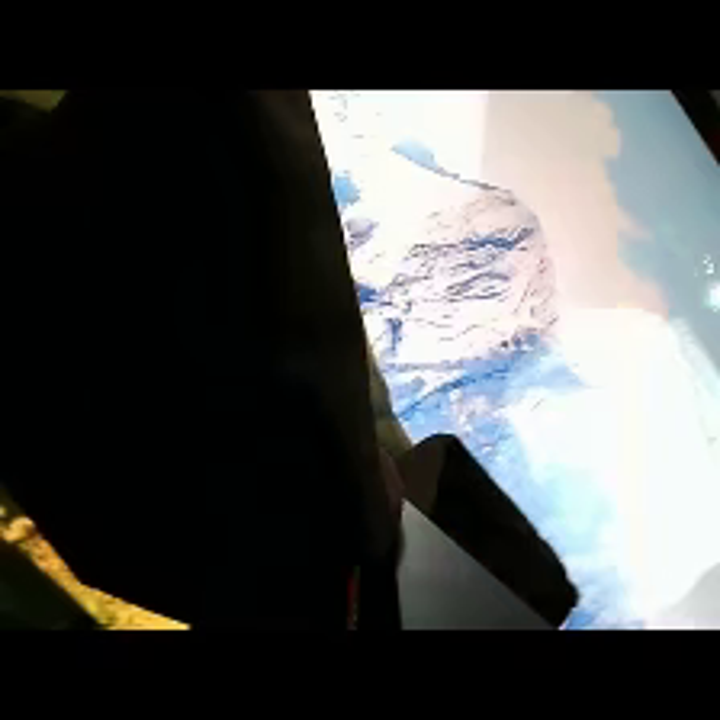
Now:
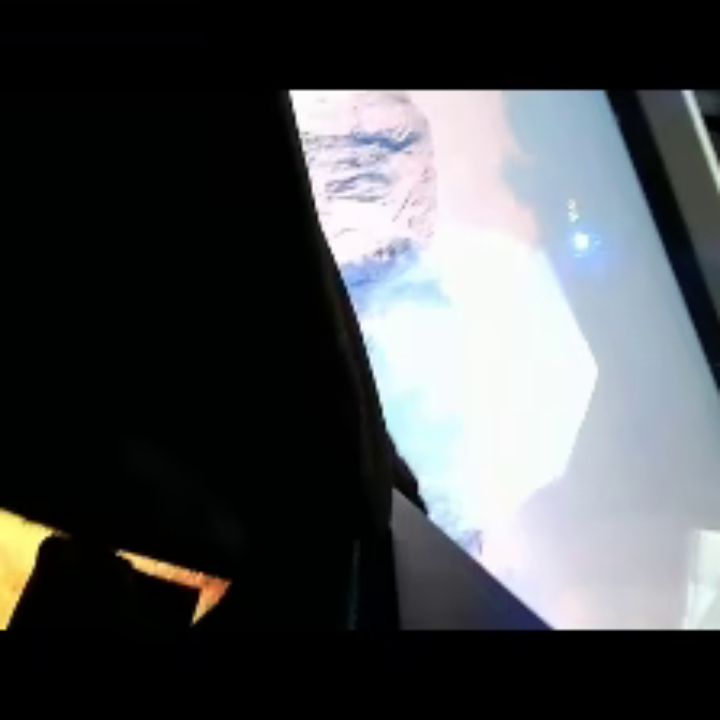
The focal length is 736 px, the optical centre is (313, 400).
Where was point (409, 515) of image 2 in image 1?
on the gripper
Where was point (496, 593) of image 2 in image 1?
on the gripper
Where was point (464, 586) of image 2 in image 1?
on the gripper
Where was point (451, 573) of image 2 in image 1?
on the gripper
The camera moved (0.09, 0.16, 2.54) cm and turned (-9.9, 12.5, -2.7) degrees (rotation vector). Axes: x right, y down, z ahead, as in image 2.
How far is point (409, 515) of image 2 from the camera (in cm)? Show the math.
Same point in image 1: it moves with the camera, so can't triangulate
Depth by eye ≈ 14.8 cm
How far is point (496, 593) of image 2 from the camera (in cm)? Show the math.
Same point in image 1: it moves with the camera, so can't triangulate
Depth by eye ≈ 11.2 cm
